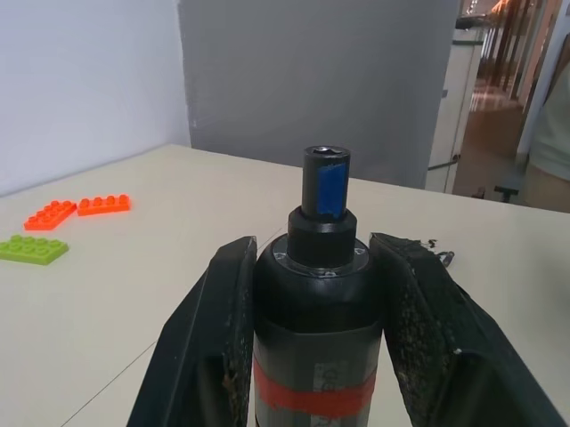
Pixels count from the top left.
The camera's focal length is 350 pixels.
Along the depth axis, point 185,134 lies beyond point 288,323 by 0.770 m.
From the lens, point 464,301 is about 0.065 m away.
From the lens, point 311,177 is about 0.079 m away.
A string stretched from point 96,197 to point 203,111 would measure 0.407 m.
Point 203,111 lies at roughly 0.823 m from the camera.
